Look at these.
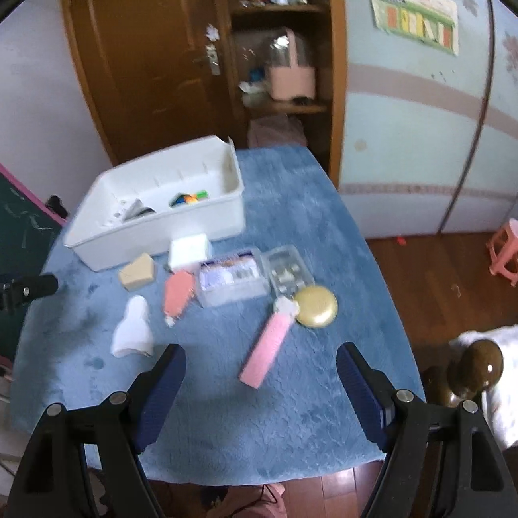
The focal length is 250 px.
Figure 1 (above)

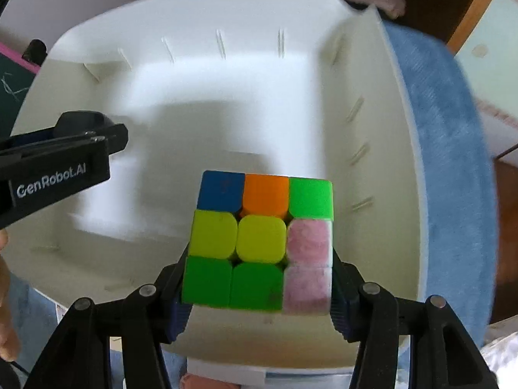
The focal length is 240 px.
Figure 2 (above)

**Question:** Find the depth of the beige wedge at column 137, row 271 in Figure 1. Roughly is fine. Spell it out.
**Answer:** three hundred twenty-six millimetres

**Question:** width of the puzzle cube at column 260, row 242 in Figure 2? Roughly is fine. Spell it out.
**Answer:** seventeen millimetres

